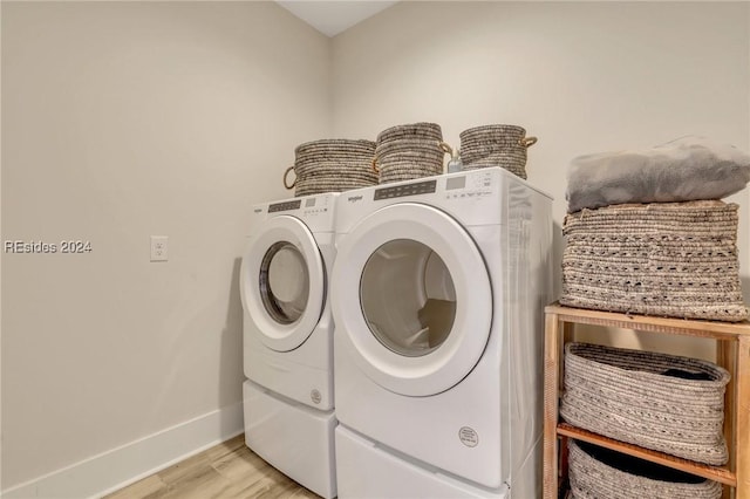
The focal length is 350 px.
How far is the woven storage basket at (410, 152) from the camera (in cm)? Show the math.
Endpoints: (374, 150), (447, 150)
True size ~ 27.3 cm
Size in pixels = 447 - 374 = 73 px
Depth = focal length * true size / size in pixels = 350 * 27.3 / 73 = 130.9 cm
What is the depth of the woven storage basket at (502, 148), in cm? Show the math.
Endpoints: (459, 141), (537, 141)
True size ~ 29.7 cm
Size in pixels = 537 - 459 = 78 px
Depth = focal length * true size / size in pixels = 350 * 29.7 / 78 = 133.3 cm
